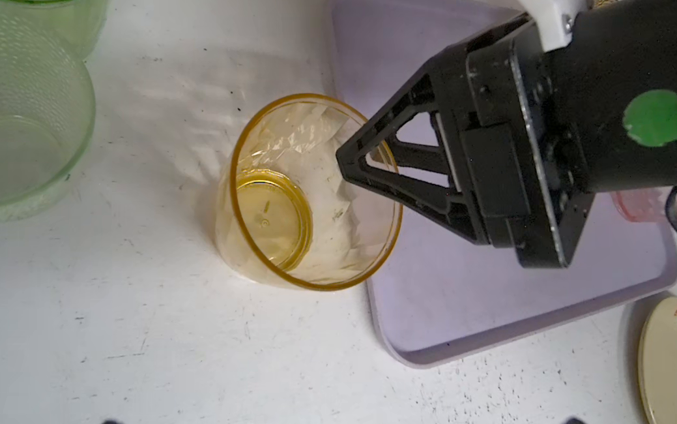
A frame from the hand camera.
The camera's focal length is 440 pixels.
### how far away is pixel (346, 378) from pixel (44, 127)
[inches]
8.5 inches

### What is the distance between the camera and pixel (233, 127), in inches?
10.9 inches

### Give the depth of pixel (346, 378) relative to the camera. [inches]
11.0 inches

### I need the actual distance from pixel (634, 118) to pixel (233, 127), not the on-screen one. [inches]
8.5 inches

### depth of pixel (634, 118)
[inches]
5.0 inches

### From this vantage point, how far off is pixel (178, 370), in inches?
9.3 inches

